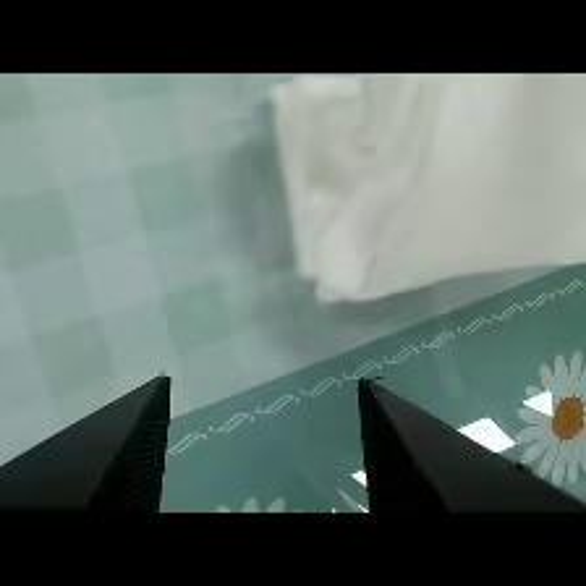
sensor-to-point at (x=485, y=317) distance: 501 millimeters.
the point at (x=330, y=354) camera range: 447 millimeters.
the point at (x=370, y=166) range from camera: 440 millimeters.
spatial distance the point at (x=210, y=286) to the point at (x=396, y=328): 149 millimeters.
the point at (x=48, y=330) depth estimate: 367 millimeters.
